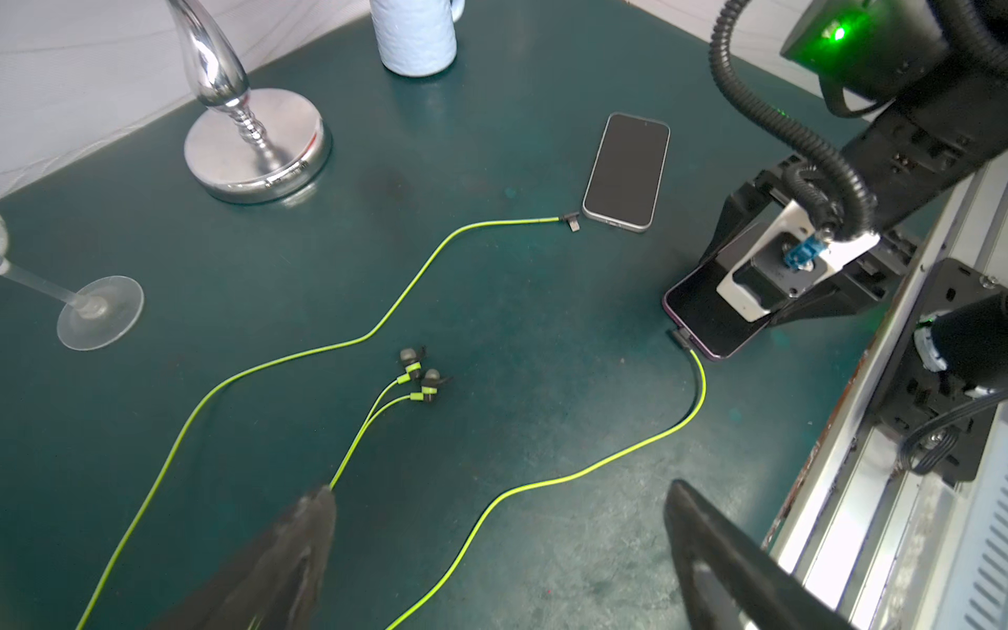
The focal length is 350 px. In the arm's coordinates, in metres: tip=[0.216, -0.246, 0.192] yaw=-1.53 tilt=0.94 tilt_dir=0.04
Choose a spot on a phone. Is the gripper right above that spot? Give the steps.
Phone: pixel (621, 195)
Where the gripper would land: (498, 500)
Error right in the picture ≈ 0.129 m
Error up in the picture ≈ 0.268 m
Picture right, in the arm's axes = (cos(yaw), sin(yaw)) = (cos(-1.53), sin(-1.53)) = (0.041, -0.999)
Picture up, in the arm's axes = (-sin(yaw), cos(yaw)) = (0.999, 0.041)
Move = error right · picture right + error up · picture up = 0.129 · (0.041, -0.999) + 0.268 · (0.999, 0.041) = (0.273, -0.118) m
New position = tip + move = (0.216, -0.246) + (0.273, -0.118) = (0.489, -0.364) m
Length of the move = √(0.273² + (-0.118)²) = 0.297 m
Lined up (within 0.02 m)? 0.297 ≥ 0.02, so no
